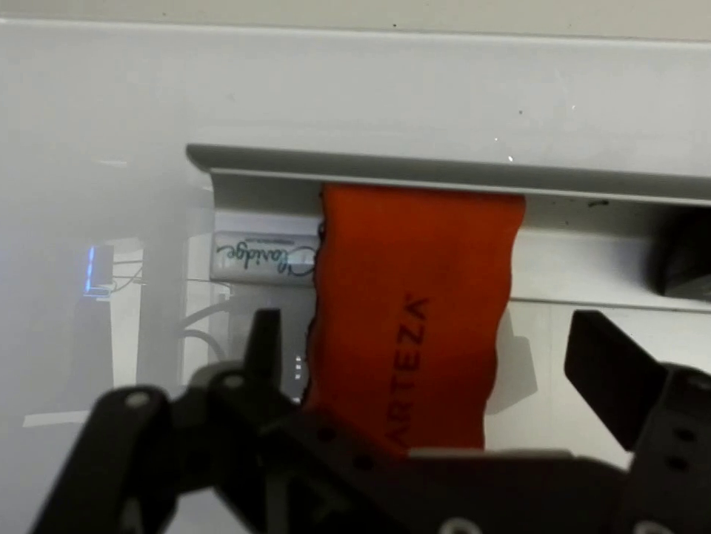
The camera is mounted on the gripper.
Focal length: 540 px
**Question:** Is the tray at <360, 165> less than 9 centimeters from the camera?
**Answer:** nope

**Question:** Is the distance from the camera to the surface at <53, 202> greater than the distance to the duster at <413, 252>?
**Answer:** yep

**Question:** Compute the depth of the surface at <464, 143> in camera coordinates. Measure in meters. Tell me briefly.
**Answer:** The surface at <464, 143> sits 0.213 meters from the camera.

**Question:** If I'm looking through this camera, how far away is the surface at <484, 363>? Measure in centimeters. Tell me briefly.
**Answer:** The distance from the camera to the surface at <484, 363> is 16.2 centimeters.

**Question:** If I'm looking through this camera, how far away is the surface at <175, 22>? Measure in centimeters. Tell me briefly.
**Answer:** The range from the camera to the surface at <175, 22> is 21.4 centimeters.

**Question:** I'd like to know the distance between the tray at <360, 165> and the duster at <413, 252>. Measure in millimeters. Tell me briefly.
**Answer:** The distance separating the tray at <360, 165> and the duster at <413, 252> is roughly 29 millimeters.

